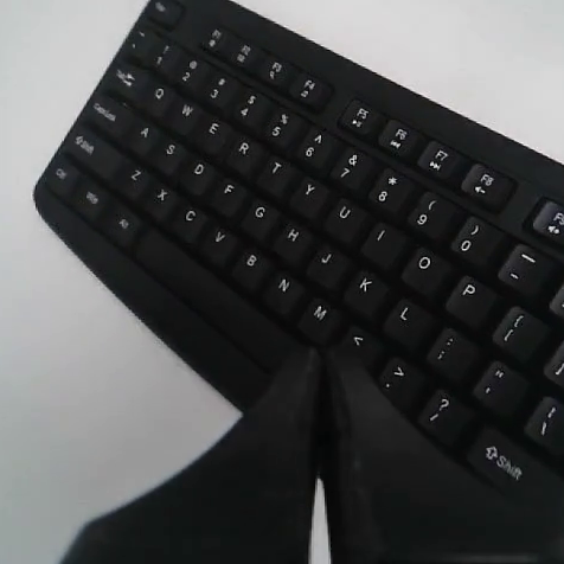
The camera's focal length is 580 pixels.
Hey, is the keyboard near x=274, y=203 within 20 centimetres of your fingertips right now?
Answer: yep
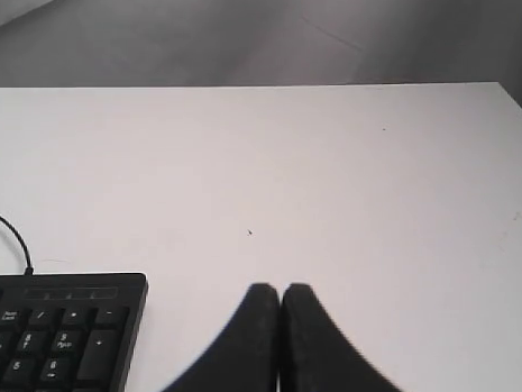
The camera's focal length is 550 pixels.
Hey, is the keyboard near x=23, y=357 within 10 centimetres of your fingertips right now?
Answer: nope
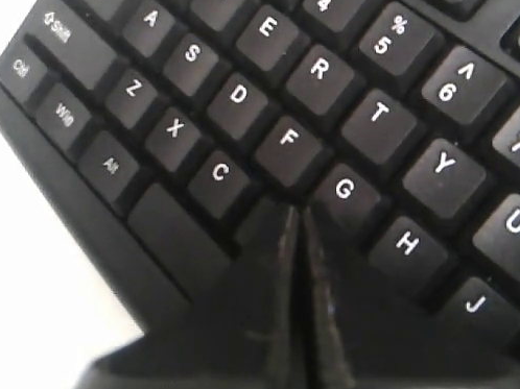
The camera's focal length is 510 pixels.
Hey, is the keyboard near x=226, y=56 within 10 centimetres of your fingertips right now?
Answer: yep
